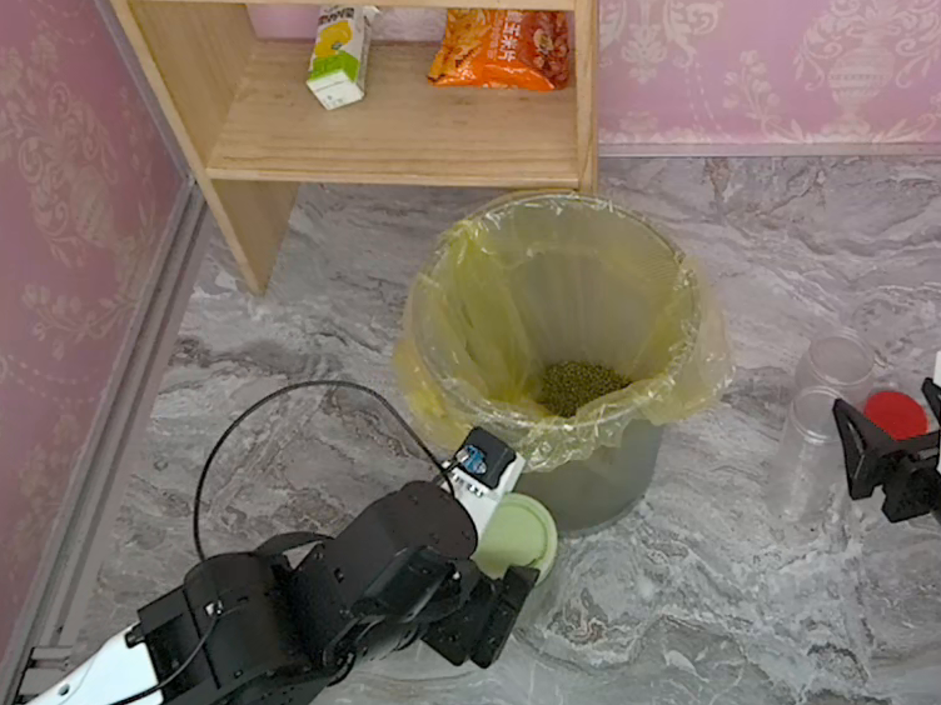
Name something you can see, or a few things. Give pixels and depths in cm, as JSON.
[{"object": "orange snack bag", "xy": [481, 49], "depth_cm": 96.6}, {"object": "pile of green mung beans", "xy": [558, 383], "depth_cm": 98.5}, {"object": "green white carton box", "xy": [337, 75], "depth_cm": 94.3}, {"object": "wooden two-tier shelf", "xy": [305, 24], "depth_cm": 99.0}]
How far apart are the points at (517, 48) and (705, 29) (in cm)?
25.9
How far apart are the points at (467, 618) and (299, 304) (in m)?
0.555
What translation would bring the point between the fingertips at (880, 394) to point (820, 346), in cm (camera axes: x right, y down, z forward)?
-2.5, -2.8, 10.8
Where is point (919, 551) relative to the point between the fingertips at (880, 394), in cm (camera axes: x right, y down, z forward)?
6.8, 16.8, 9.9
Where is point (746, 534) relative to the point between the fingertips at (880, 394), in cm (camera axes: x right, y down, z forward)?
-9.6, 15.5, 11.0
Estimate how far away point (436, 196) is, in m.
1.184
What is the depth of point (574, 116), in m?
0.841
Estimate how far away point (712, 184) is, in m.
1.197
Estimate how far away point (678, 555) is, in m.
0.891
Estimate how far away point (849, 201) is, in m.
1.178
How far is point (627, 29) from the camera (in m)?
1.113
